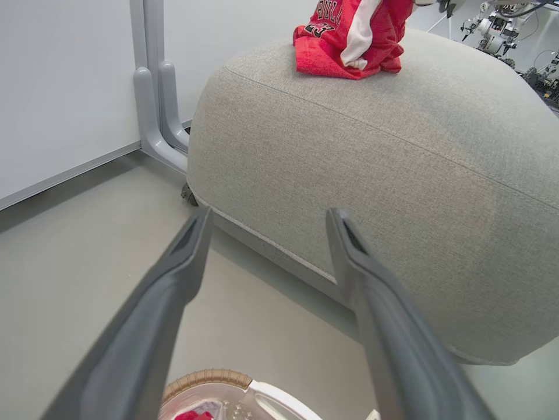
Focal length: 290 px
Operator: Where along the depth axis is point 91,161, counting from the camera? Reply in plain English.
Robot: The distance from the camera to point 91,161 is 0.544m.
Operator: Is point 255,70 nearer to the camera than point 430,181, or the other way round? Reply in plain English.
Robot: Comparing how far point 430,181 and point 255,70 are from the camera, the nearer is point 430,181.
Operator: Point 301,157: more than 0.75m from the lens or not?
Robot: no
Operator: camera-to-point 304,379 minus camera-to-point 527,206? Reply in plain English.
Robot: The depth of point 304,379 minus the depth of point 527,206 comes out to 0.136m.
